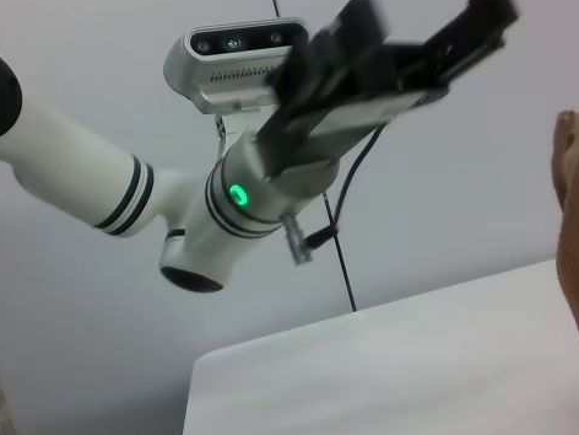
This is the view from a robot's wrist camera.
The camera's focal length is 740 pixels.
[INFO] range to the spot at pixel (553, 349): 24 inches
[INFO] 3D dist the spot at pixel (553, 349) to the spot at pixel (367, 333): 8 inches
[INFO] the spot at pixel (201, 408) vs the spot at pixel (447, 135) farther: the spot at pixel (447, 135)
[INFO] nearer item, the spot at pixel (367, 333) vs the spot at pixel (508, 393): the spot at pixel (508, 393)
[INFO] range to the spot at pixel (152, 46): 31 inches
